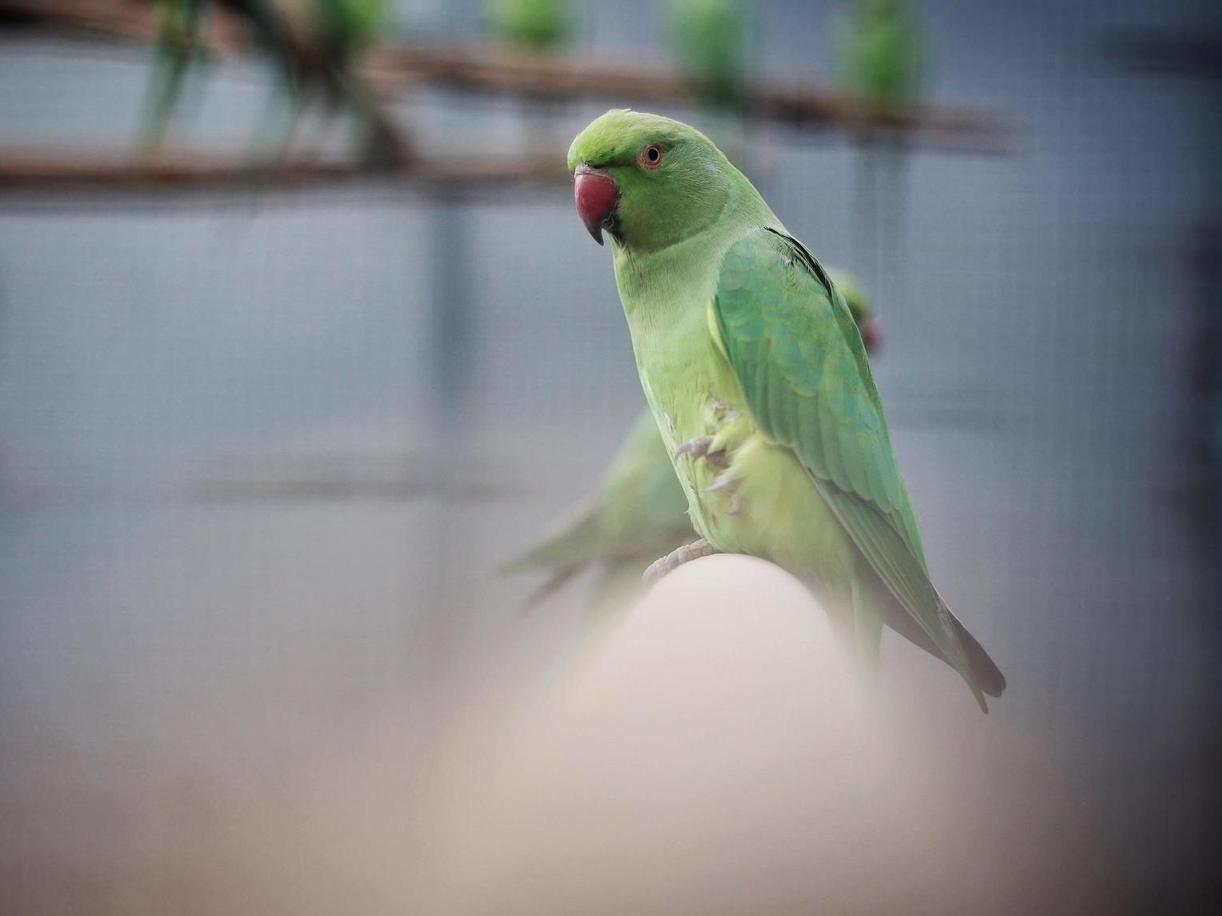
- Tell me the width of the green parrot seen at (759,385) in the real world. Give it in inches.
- Approx. 2.6in
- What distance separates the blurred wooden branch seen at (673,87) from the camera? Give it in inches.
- Approx. 44.0in
